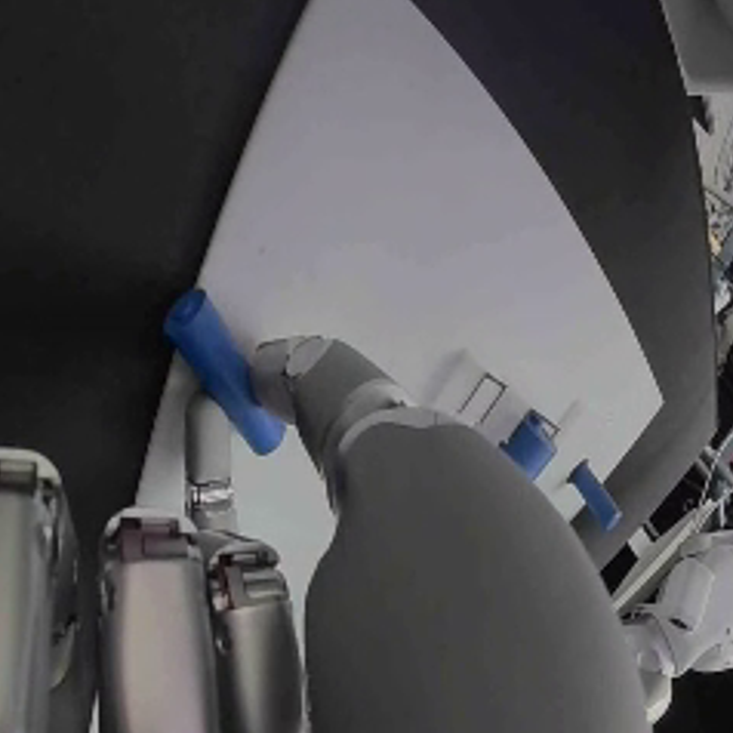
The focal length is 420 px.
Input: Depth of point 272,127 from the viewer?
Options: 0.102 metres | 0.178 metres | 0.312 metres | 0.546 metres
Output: 0.102 metres
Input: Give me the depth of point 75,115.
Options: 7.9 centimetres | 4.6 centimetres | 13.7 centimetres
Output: 7.9 centimetres
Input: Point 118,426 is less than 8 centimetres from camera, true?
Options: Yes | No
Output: No
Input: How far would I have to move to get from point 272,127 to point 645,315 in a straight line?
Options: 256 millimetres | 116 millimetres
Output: 256 millimetres
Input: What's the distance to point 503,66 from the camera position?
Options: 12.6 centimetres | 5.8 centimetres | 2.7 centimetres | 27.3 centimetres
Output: 12.6 centimetres
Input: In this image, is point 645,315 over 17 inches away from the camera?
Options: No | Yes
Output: No
